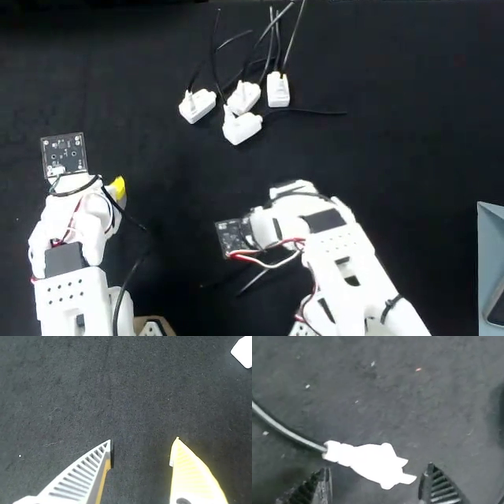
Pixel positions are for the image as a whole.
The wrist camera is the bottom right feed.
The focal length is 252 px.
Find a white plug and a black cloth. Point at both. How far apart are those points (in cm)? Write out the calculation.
White plug: at (368, 462), depth ≈ 15.0 cm
Black cloth: at (410, 357), depth ≈ 13.1 cm
Offset across the image ≈ 6.0 cm
Depth offset = 15.0 − 13.1 = 1.9 cm
Distance = √(offset across the image² + depth offset²) = √(6.0² + 1.9²) = 6.3 cm
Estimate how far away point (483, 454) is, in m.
0.20
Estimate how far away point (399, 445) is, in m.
0.15
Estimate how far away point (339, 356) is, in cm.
11.3
